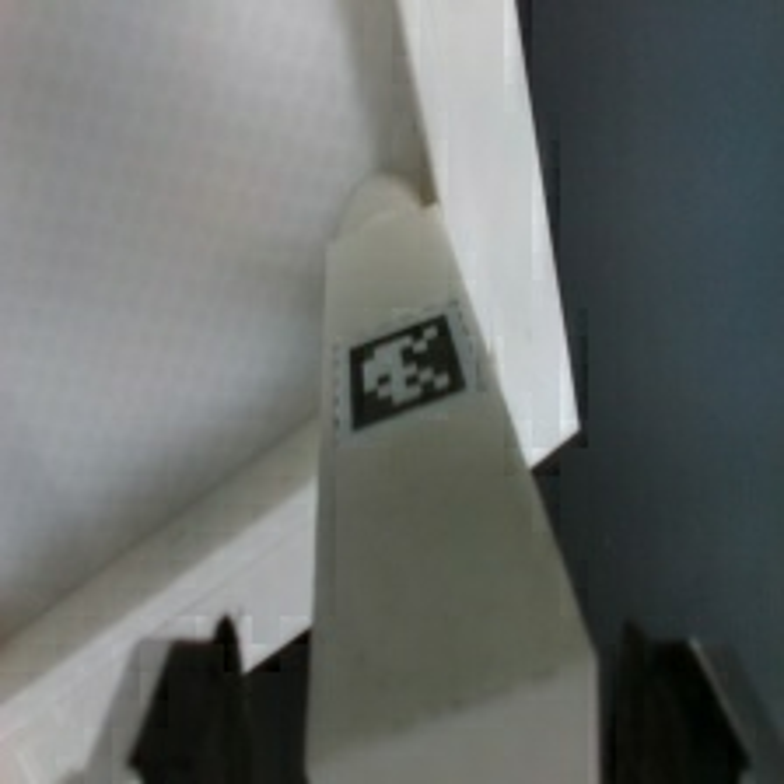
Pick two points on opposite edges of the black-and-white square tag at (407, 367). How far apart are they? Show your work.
Physical span: about 2.1 cm
Edges: (353, 388), (458, 349)
Span in pixels = sqrt((458 - 353)^2 + (388 - 349)^2) = 112 px
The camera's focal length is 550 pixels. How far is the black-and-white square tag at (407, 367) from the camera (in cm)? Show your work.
Depth = focal length * physical span / span in pixels = 550 * 2.1 / 112 = 10.3 cm
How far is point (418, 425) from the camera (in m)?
0.096
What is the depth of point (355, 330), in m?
0.122
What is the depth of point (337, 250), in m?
0.151
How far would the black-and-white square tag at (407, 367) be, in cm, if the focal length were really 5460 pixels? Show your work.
Depth = focal length * physical span / span in pixels = 5460 * 2.1 / 112 = 102.4 cm
